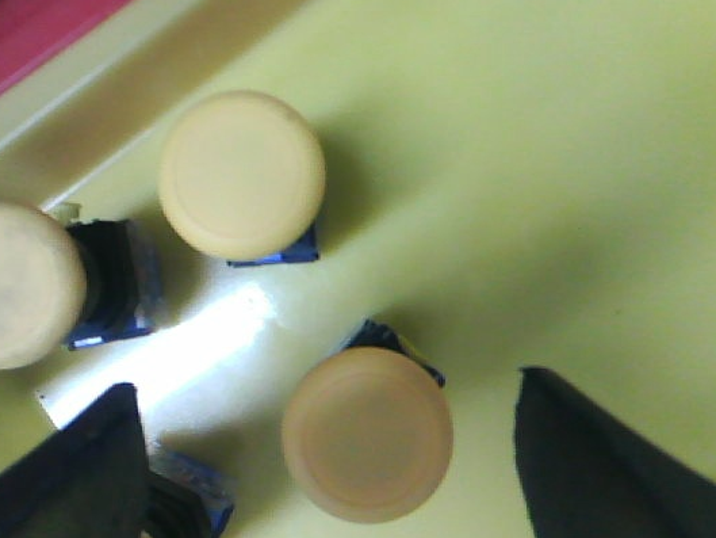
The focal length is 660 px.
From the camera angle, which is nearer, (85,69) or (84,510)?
(84,510)

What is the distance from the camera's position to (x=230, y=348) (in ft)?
0.741

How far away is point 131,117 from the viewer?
0.218 meters

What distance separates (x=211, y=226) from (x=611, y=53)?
0.508 ft

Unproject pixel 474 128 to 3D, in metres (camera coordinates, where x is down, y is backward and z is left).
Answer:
(-0.048, -0.227, -0.039)

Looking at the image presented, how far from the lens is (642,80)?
0.228 meters

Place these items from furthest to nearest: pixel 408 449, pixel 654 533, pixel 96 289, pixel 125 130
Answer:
pixel 125 130, pixel 96 289, pixel 408 449, pixel 654 533

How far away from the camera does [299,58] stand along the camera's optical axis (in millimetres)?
227

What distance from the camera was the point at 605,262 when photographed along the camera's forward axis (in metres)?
0.227

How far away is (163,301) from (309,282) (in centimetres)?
5.0

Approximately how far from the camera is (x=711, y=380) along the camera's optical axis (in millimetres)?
226

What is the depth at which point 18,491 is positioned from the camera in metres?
0.079

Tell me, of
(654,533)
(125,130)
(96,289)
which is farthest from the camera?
(125,130)

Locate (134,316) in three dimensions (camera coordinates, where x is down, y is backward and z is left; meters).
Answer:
(0.014, -0.201, 0.068)

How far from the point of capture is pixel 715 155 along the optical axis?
227 mm

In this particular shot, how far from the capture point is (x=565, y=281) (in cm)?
22.7

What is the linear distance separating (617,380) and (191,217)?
152 mm

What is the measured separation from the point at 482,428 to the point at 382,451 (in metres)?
0.086

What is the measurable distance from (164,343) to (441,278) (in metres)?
0.097

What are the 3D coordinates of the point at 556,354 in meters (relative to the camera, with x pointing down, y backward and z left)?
(0.028, -0.226, -0.066)

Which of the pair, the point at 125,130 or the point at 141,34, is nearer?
the point at 141,34

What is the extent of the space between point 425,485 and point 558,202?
0.116 meters

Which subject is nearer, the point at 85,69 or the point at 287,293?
the point at 85,69
